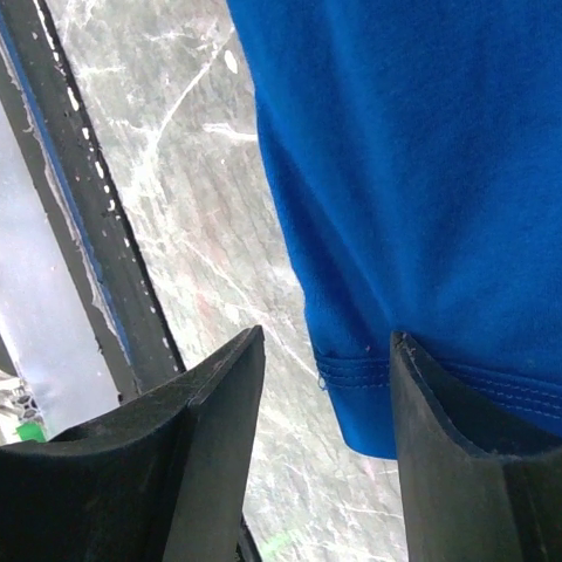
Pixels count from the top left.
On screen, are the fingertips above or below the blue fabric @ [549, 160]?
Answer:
below
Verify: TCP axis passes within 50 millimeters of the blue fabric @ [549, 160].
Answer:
no
